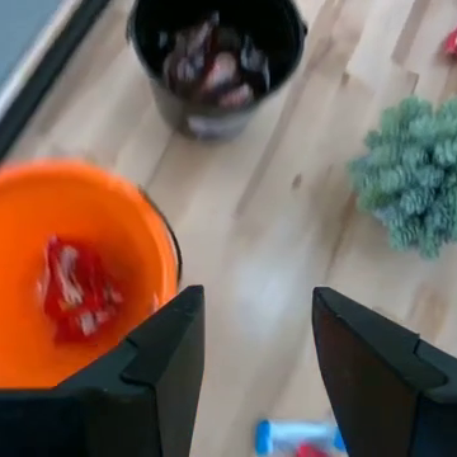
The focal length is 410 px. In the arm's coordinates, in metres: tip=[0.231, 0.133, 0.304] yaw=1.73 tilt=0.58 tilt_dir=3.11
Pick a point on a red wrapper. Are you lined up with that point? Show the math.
Red wrapper: at (75, 287)
Where the gripper would land: (196, 318)
Gap right in the image ~ -0.110 m
Gap up in the image ~ 0.027 m
Image right, in the arm's axes = (cos(yaw), sin(yaw)) = (cos(1.73), sin(1.73)) = (-0.159, 0.987)
Image up, in the arm's axes = (-sin(yaw), cos(yaw)) = (-0.987, -0.159)
Move = gap right * image right + gap up * image up = -0.110 * (-0.159, 0.987) + 0.027 * (-0.987, -0.159) = (-0.009, -0.113) m
Target = tip + move = (0.231, 0.133) + (-0.009, -0.113) = (0.222, 0.020) m
Length of the move = sqrt((-0.009)**2 + (-0.113)**2) = 0.113 m
Lined up (within 0.02 m)? 0.113 >= 0.02, so no
